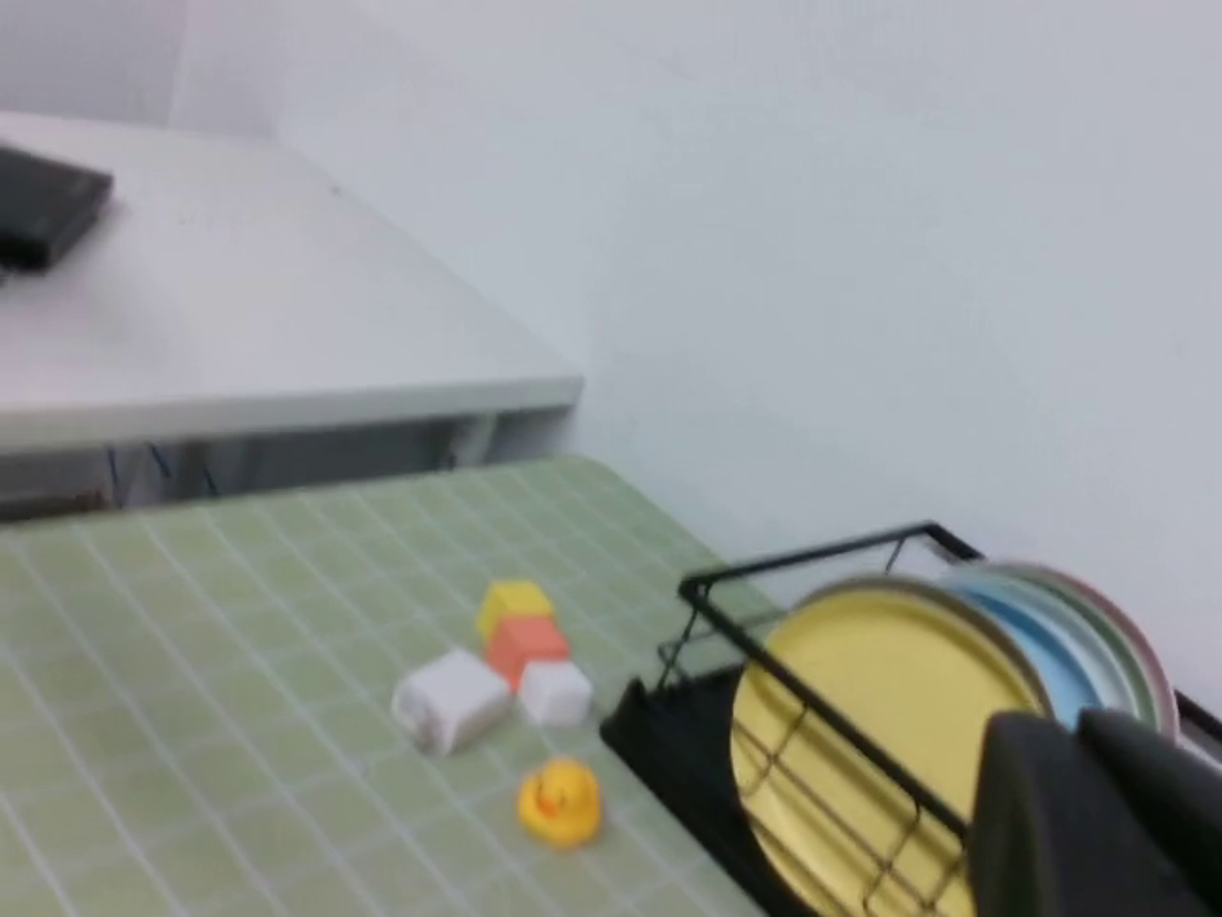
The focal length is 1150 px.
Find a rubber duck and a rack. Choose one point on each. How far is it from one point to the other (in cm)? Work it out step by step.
Rubber duck: at (558, 797), depth ≈ 61.7 cm
Rack: at (669, 730), depth ≈ 69.2 cm
Offset in the image plane ≈ 6.6 cm
Depth offset = 69.2 − 61.7 = 7.5 cm
Straight-line distance = √(offset in the image plane² + depth offset²) = √(6.6² + 7.5²) = 10.0 cm
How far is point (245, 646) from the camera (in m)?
0.667
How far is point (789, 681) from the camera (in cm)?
61.4
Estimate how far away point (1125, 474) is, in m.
0.761
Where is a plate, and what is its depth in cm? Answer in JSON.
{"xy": [1114, 625], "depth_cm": 61.0}
